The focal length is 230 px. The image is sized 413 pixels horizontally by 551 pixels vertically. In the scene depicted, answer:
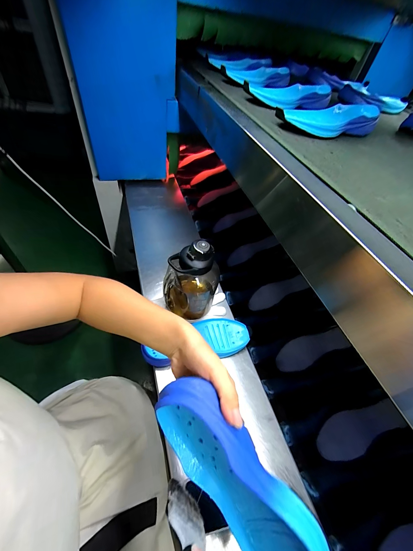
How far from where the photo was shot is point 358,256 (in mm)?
500

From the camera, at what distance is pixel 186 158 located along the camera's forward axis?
46.59 inches

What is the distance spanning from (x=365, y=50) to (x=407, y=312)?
1.128 metres

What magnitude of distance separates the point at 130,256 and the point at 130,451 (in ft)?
3.226

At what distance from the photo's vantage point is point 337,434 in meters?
0.505

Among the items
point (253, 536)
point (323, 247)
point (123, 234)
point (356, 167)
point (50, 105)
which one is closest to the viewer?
point (253, 536)

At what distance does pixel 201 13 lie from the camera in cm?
70.5

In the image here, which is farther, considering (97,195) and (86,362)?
(86,362)

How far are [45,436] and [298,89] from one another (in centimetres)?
86.1

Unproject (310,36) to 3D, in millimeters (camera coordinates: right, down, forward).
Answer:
(415, -957, 904)

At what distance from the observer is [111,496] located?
12.16 inches

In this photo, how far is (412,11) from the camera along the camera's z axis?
80.6cm

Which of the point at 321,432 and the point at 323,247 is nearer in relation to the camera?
the point at 321,432

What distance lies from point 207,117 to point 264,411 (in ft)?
2.363

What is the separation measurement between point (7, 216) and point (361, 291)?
1.375 meters

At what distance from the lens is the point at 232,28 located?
31.29 inches

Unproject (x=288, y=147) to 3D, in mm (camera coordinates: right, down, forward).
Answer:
(153, -237, 418)

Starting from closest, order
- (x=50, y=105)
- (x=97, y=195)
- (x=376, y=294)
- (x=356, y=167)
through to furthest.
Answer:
(x=356, y=167) → (x=376, y=294) → (x=97, y=195) → (x=50, y=105)

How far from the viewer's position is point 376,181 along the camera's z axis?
0.371 metres

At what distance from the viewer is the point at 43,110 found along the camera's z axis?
56.24 inches

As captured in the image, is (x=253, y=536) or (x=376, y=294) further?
(x=376, y=294)

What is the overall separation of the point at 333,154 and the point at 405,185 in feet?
0.432

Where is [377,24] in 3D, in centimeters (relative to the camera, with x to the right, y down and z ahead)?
(66.7, -97.6, 87.9)
